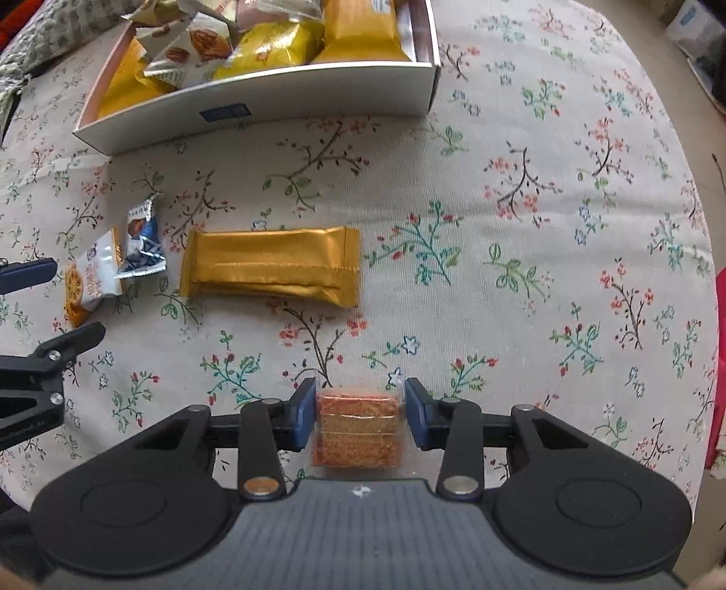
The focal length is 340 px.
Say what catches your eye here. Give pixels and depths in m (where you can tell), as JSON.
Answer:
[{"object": "gold bar", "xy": [272, 268], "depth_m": 0.169}, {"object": "white box", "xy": [254, 109], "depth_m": 0.173}, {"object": "clear-wrapped orange cracker packet", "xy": [359, 427]}]

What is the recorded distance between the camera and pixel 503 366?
171 millimetres

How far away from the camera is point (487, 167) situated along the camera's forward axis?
18.2 cm

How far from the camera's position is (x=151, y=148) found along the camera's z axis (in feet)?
0.647

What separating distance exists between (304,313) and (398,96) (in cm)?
13.5

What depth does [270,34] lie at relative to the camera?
16.1 centimetres

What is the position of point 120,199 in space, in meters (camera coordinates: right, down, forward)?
(-0.179, -0.082, 0.196)

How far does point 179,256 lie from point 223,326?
5.6cm

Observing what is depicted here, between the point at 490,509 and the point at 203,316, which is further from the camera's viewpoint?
the point at 203,316

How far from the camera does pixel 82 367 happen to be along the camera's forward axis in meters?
0.185

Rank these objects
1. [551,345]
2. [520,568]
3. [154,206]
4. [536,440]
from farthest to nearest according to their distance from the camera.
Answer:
[154,206], [551,345], [536,440], [520,568]

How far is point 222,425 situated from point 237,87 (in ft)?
0.561

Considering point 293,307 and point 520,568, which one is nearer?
point 520,568

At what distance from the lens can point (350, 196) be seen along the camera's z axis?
0.598 feet

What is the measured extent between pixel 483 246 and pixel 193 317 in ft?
0.565

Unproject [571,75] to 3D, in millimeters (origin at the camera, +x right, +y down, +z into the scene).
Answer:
(176, -194, 187)

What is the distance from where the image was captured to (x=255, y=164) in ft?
0.612

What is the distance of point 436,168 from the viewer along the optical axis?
182 mm
